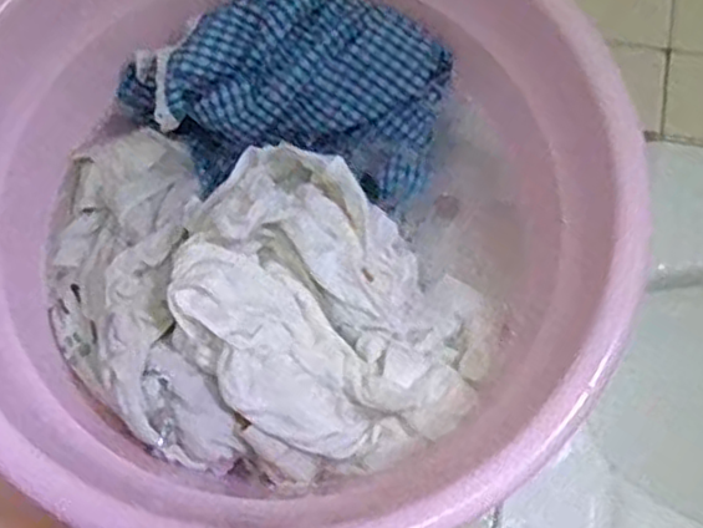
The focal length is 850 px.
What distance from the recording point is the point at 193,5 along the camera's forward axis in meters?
0.659

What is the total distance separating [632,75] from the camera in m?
0.739

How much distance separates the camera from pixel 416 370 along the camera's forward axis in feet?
1.896

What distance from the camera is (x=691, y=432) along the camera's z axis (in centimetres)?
88.8

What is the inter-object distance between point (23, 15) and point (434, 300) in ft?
1.149

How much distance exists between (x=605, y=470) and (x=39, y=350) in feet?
1.444

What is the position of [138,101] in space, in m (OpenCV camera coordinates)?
(-0.168, -0.128, 0.668)

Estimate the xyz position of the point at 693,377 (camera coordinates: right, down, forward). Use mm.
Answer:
(358, 119, 886)

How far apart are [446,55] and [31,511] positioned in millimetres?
487

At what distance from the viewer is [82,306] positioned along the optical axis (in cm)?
61.4

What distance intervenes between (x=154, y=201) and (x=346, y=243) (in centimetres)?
14.8

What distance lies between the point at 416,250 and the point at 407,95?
0.389 feet

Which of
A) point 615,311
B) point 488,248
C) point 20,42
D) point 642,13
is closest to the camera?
point 615,311

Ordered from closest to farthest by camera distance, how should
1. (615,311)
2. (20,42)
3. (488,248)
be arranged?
1. (615,311)
2. (20,42)
3. (488,248)

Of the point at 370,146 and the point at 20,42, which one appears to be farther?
the point at 370,146

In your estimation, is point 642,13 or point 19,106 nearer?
point 19,106

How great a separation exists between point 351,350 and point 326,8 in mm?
249

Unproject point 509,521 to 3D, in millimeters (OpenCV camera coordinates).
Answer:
(122, 198, 651)

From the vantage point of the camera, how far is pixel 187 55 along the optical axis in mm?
600

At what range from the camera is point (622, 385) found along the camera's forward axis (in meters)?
0.900

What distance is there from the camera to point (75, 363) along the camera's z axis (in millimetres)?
608

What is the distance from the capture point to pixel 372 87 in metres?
0.636

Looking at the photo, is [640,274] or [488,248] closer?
[640,274]
